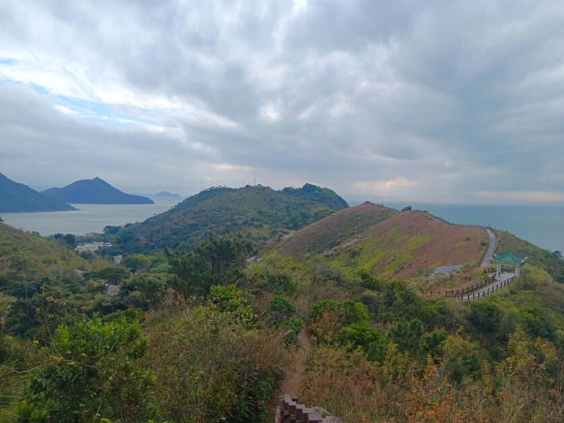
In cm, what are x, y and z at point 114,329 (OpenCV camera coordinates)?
(-199, 140, 395)

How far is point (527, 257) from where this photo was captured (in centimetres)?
2642

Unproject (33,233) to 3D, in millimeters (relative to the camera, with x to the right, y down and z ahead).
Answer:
(-39638, 3491, 52906)

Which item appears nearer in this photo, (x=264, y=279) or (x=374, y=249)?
(x=264, y=279)

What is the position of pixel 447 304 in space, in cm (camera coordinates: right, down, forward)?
(793, 446, 1588)

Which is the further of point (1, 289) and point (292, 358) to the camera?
point (1, 289)

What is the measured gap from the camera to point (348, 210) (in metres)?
61.8

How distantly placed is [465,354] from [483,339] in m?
8.14

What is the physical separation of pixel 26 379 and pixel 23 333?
16.2 meters

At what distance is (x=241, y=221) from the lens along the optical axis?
7912cm

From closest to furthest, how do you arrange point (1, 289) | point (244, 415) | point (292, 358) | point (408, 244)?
1. point (244, 415)
2. point (292, 358)
3. point (1, 289)
4. point (408, 244)

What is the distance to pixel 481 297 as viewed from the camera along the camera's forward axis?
18984 mm

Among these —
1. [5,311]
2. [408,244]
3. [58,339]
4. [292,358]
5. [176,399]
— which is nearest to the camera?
[58,339]

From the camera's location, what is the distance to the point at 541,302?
1900 cm

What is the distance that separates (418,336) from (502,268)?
738 inches

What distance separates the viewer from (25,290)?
2517cm

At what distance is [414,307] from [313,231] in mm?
38041

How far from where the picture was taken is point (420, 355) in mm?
8328

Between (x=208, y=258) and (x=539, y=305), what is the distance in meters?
18.3

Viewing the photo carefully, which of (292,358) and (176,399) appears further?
(292,358)

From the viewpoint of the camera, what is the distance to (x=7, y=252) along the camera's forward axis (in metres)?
36.9

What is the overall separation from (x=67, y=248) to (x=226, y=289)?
55929 mm

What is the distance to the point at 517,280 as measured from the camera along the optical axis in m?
21.0
